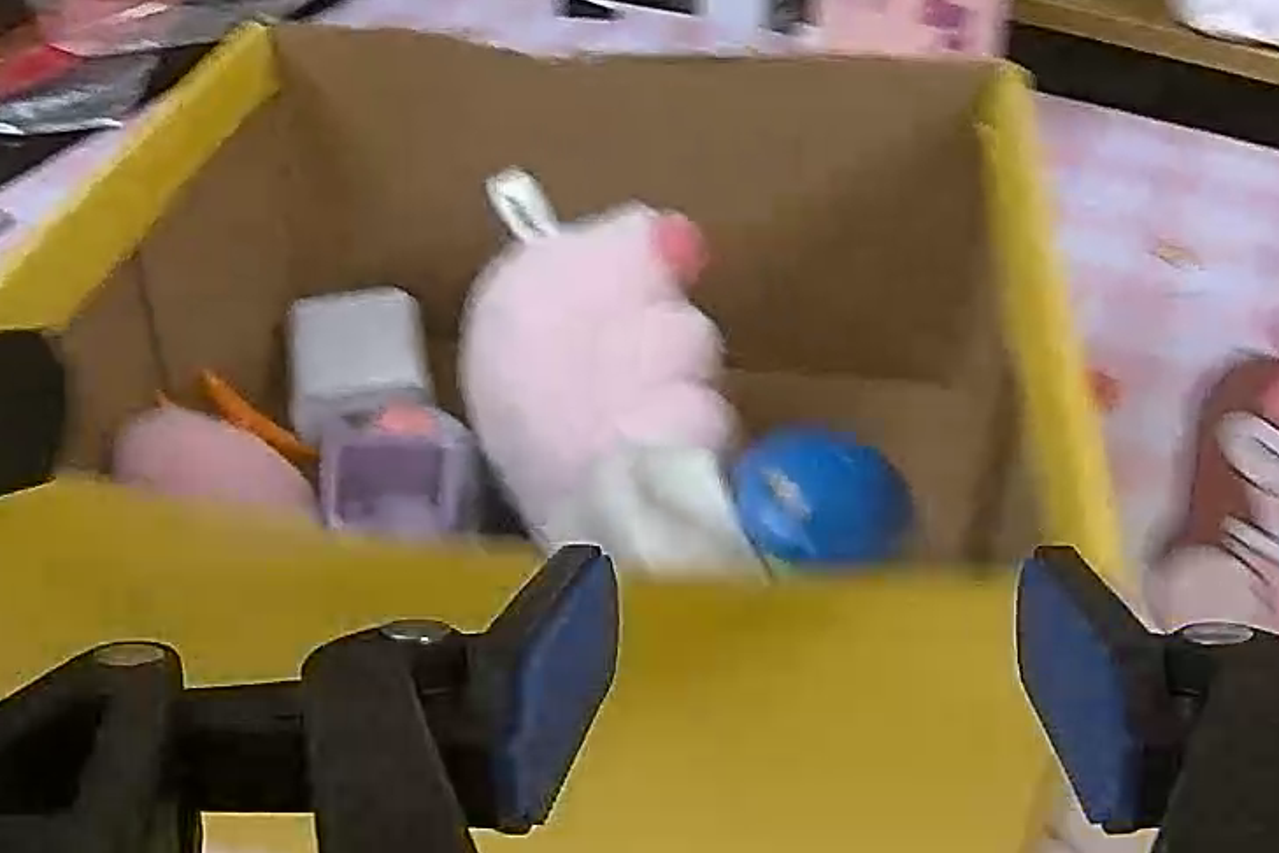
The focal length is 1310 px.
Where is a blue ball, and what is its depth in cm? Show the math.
Location: (821, 495)
Edge pixels: (728, 499), (909, 499)
Apparent span = 909 − 728 = 181 px
Real span ≈ 4.1 cm
Depth = focal length × real span ÷ apparent span = 1310 × 4.1 ÷ 181 = 29.7 cm
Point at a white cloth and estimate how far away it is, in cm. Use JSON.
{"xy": [672, 504], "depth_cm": 32.1}
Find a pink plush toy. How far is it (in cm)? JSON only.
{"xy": [593, 355], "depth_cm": 34.1}
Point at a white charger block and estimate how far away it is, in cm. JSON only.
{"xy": [357, 355], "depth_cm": 39.5}
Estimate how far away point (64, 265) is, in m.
0.283
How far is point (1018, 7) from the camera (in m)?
0.686
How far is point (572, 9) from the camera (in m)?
0.726
